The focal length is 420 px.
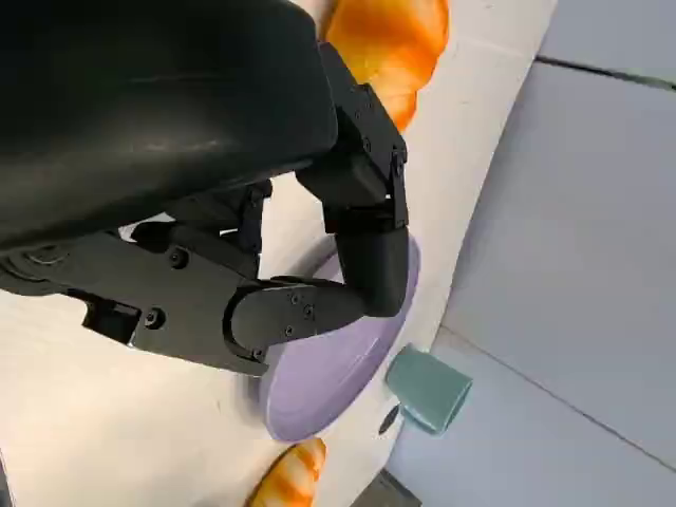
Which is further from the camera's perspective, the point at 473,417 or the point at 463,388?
the point at 473,417

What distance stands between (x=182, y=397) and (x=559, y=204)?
1.476ft

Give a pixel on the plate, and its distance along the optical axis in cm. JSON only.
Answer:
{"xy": [329, 381], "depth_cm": 39.4}

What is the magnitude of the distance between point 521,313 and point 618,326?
11.2 centimetres

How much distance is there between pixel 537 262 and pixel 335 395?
30.8cm

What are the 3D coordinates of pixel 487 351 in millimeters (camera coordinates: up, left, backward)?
(-141, -210, -608)

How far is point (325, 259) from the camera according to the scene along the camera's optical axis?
1.012ft

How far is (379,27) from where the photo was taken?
188 millimetres

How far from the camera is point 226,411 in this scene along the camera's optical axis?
288mm

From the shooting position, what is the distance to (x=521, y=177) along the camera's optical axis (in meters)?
0.509

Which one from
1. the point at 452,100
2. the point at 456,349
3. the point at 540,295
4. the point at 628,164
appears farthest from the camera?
the point at 456,349

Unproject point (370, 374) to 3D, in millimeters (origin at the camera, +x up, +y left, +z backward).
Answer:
(-120, -26, -417)

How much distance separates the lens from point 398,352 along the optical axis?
55.1 centimetres

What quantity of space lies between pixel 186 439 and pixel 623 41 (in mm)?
526

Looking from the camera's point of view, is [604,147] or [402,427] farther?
[402,427]

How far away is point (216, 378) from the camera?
0.860 feet

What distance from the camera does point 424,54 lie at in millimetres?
199

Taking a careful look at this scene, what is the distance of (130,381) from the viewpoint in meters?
0.209
